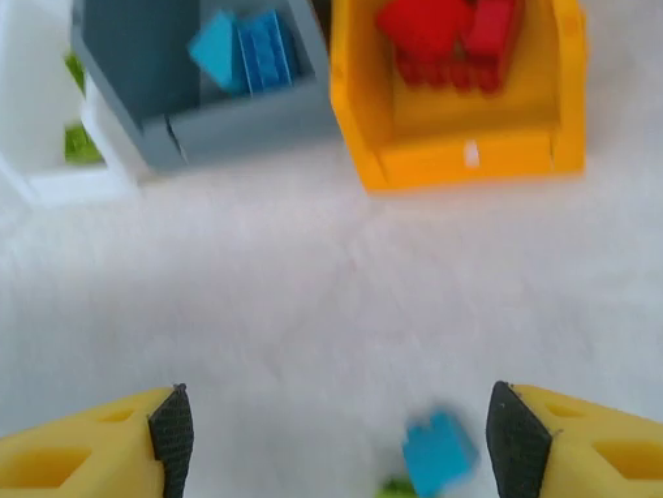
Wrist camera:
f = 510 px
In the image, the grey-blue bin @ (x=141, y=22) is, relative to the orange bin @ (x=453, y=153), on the left.
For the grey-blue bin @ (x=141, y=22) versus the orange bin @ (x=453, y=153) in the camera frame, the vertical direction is up.
